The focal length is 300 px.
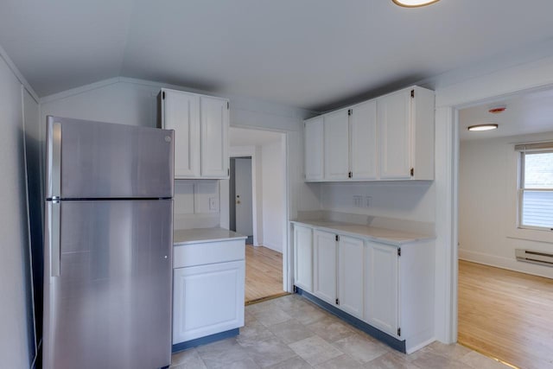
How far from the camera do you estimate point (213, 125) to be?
2.65 meters

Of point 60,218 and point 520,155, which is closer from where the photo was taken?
point 60,218

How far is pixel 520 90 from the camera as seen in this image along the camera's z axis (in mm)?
2047

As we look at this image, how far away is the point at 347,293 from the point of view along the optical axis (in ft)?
9.11

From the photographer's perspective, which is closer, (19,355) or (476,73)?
(19,355)

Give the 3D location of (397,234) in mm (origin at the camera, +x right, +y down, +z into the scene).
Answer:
(1051, 434, 2588)

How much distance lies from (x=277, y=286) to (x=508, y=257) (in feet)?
12.6

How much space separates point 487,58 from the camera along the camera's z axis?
85.0 inches

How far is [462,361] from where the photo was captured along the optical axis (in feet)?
7.24

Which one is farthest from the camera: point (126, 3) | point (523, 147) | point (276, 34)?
point (523, 147)

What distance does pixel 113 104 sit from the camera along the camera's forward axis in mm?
2535

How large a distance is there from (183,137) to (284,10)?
1358mm

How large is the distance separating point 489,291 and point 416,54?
3276mm

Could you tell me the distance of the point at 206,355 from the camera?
2305mm

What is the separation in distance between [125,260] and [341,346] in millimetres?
1790

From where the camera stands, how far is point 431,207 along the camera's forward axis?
258cm

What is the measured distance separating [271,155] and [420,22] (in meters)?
4.39

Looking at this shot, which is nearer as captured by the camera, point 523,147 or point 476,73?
point 476,73

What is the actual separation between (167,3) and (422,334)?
291cm

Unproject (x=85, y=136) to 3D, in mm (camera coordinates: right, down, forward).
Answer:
(-1121, -278, 1750)

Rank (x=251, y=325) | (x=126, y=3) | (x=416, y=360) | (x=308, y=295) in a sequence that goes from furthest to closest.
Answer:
(x=308, y=295) > (x=251, y=325) > (x=416, y=360) > (x=126, y=3)

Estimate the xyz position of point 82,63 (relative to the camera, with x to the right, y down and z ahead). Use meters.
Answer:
(-1.29, -0.80, 1.98)

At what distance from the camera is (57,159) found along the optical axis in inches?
66.1
